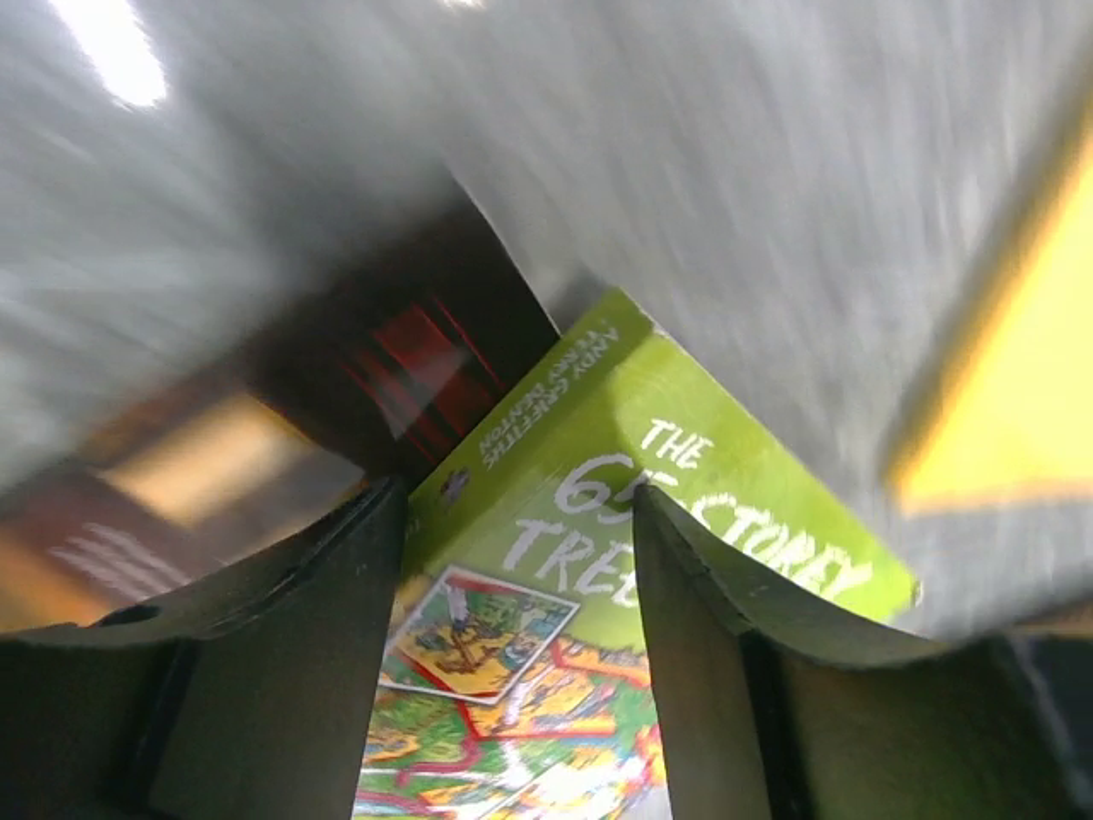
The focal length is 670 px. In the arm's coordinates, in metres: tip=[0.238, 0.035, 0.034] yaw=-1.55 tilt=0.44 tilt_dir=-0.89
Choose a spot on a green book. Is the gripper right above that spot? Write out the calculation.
Green book: at (514, 709)
Where the gripper would land: (517, 493)
Error right in the picture ≈ -0.007 m
Error up in the picture ≈ -0.056 m
Picture right, in the arm's axes = (cos(yaw), sin(yaw)) = (cos(-1.55), sin(-1.55)) = (0.021, -1.000)
Picture up, in the arm's axes = (-sin(yaw), cos(yaw)) = (1.000, 0.021)
Move = error right × picture right + error up × picture up = -0.007 × (0.021, -1.000) + (-0.056) × (1.000, 0.021) = (-0.056, 0.006) m
New position = tip + move = (0.238, 0.035) + (-0.056, 0.006) = (0.182, 0.041) m
Length of the move = √((-0.056)² + 0.006²) = 0.056 m
Lined up (within 0.02 m)? 0.056 ≥ 0.02, so no
